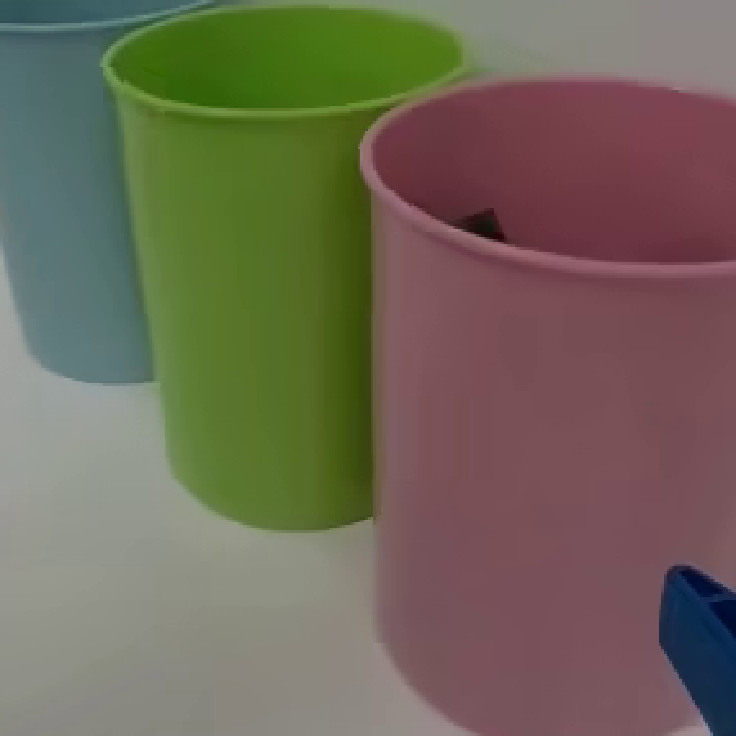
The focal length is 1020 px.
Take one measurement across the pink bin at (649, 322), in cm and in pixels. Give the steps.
True size ≈ 26.2 cm
Edge pixels: (430, 699), (648, 86)
Size in the image = √((648 − 430)² + (699 − 86)²) = 651 px
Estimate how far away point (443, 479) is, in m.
0.352
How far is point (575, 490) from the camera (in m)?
0.324
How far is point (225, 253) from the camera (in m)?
0.428
